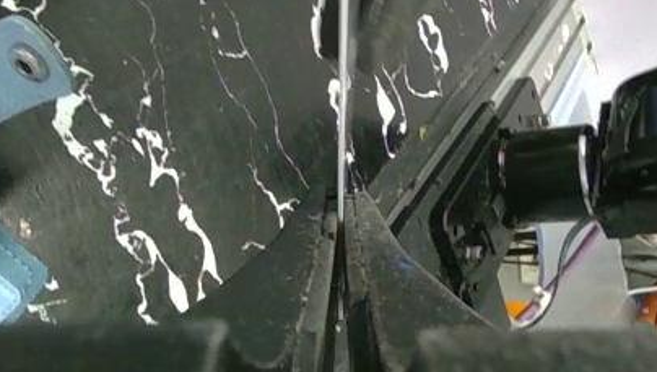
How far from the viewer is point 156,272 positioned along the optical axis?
0.775ft

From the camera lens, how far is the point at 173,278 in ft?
0.794

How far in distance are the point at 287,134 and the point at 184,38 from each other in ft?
0.214

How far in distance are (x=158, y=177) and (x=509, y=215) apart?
0.924 ft

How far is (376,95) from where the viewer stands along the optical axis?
0.359m

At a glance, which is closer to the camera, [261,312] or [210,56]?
[261,312]

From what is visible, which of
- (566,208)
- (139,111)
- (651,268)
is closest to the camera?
(139,111)

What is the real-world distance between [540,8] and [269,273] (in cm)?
56.6

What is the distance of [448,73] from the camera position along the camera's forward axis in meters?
0.432

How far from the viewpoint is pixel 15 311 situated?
0.186 m

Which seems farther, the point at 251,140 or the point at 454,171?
the point at 454,171

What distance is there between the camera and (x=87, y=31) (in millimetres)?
218

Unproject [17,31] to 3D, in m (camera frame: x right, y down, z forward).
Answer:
(-0.068, -0.034, 0.153)

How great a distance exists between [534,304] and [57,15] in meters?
0.398

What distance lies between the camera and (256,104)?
282mm

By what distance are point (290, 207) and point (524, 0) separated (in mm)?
360

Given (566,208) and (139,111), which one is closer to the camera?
(139,111)

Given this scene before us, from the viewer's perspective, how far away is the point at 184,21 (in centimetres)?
25.2

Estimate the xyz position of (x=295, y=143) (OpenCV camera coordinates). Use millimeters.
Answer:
(-14, -18, 301)

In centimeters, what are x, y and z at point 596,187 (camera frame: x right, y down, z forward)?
(16.1, 0.1, 41.8)

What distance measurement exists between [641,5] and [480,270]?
0.367 m

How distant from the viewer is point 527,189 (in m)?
0.446

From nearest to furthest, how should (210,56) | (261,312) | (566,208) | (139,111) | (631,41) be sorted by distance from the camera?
(261,312), (139,111), (210,56), (566,208), (631,41)
